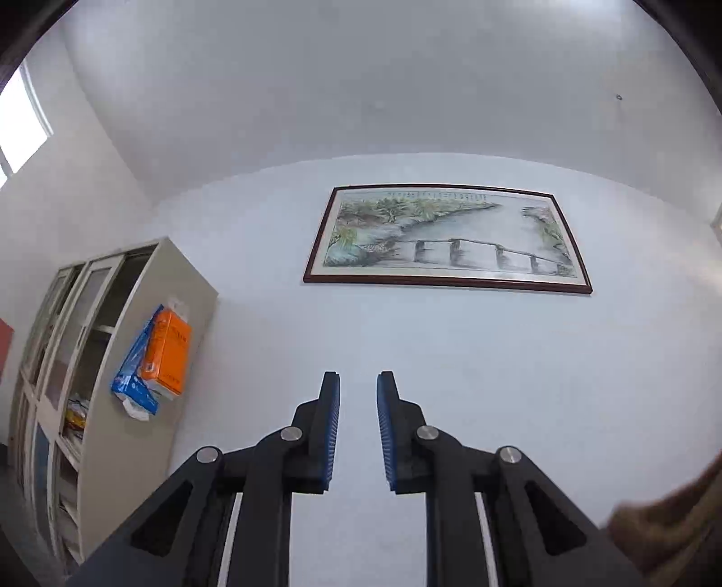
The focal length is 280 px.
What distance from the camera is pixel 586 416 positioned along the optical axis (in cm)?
58.4

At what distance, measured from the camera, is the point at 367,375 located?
2.768ft

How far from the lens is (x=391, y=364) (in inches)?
33.36

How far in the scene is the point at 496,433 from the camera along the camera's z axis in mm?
653

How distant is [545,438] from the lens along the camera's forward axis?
0.60m
